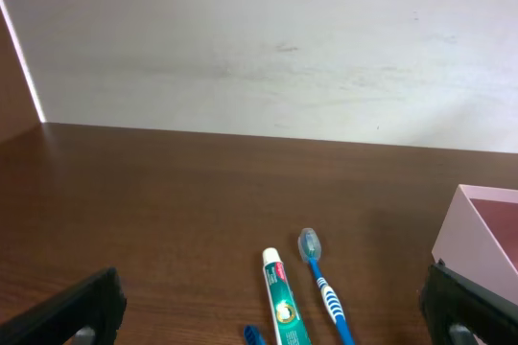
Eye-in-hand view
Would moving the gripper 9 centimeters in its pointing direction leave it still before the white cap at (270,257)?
Yes.
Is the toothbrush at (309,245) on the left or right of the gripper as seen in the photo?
right
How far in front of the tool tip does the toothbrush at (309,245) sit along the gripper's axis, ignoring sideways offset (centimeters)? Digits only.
19.1
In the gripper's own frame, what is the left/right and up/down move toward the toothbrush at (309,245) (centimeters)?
3.7 to the right and 14.1 down
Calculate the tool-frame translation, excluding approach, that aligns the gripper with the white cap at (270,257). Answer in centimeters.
0.4 to the left and 13.9 down
